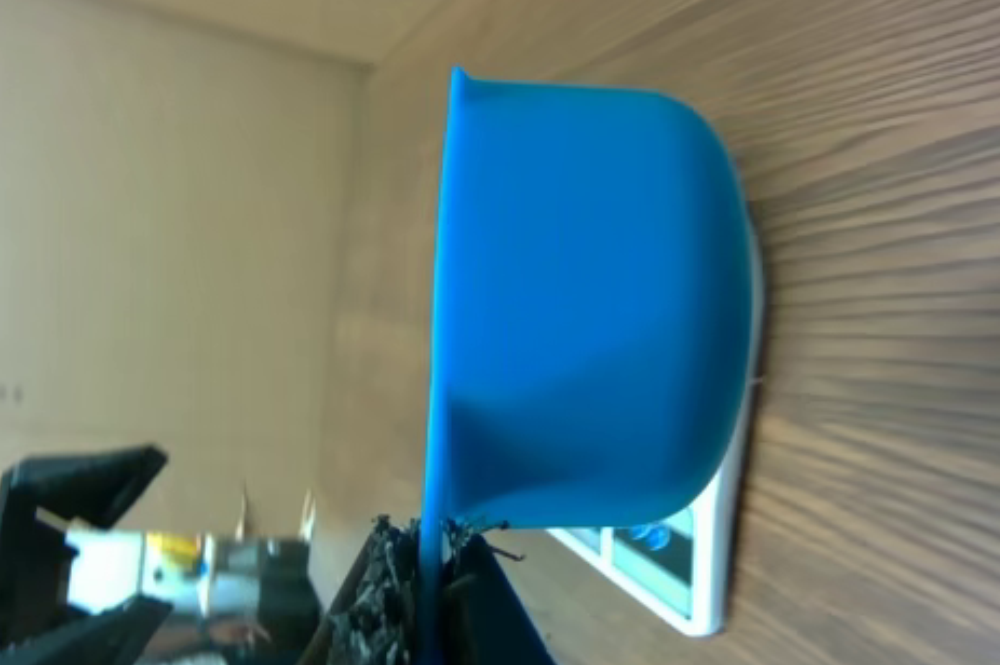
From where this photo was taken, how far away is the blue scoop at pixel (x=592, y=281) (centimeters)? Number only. 10.1
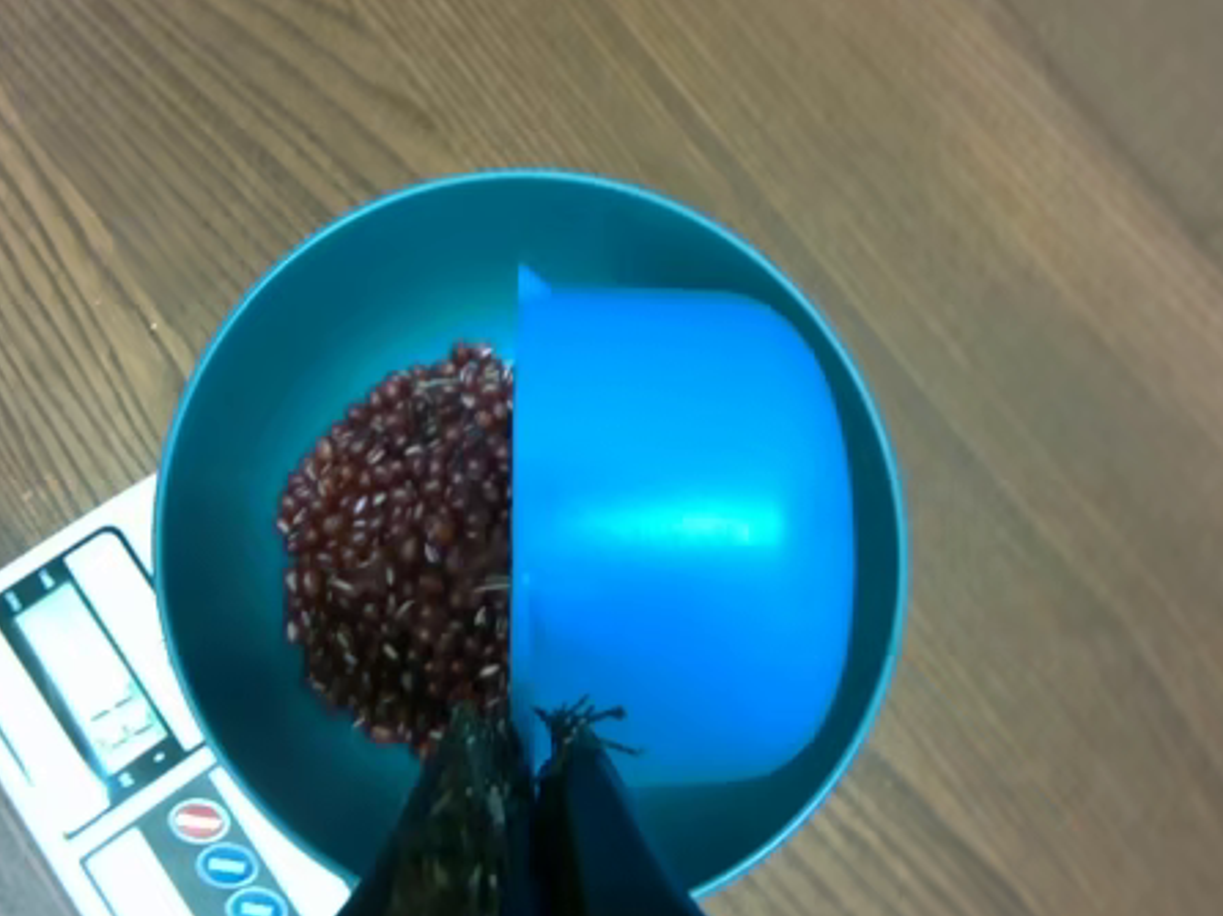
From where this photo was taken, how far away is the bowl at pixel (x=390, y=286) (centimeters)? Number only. 23.0
